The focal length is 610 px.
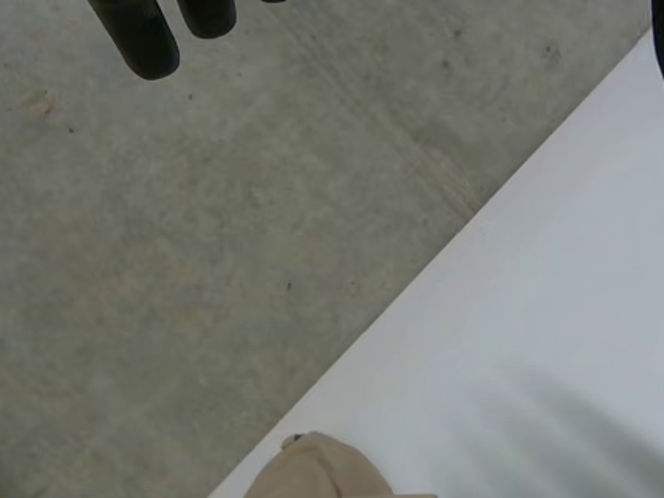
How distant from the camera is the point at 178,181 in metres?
0.658

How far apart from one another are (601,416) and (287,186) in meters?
0.434

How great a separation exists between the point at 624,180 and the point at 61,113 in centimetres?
54.3

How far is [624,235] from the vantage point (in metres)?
0.428

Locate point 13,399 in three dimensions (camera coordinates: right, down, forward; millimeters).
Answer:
(-323, 153, 660)

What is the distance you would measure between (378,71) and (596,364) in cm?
43.3

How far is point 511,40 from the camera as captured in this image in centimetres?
69.9

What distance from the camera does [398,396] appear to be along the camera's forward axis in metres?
0.526

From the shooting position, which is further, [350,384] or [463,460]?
[350,384]

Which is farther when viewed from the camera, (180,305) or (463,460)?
(180,305)

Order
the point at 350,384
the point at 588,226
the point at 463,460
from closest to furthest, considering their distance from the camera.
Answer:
the point at 463,460 → the point at 588,226 → the point at 350,384

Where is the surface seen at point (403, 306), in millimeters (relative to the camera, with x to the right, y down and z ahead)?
(80, 64, 676)

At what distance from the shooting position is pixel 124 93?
639 millimetres

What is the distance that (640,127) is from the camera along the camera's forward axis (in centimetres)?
53.5

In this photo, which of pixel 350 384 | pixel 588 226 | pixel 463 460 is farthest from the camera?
pixel 350 384

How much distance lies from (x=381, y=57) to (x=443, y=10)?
95 mm

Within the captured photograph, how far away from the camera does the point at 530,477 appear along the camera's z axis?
337 mm

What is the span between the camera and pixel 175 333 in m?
0.678

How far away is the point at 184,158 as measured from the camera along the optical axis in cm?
65.6

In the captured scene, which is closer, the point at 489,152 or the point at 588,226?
the point at 588,226

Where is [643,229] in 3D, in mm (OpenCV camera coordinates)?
(222, -13, 414)

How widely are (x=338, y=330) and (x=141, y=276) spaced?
0.727 feet

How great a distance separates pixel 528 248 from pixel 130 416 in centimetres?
45.4
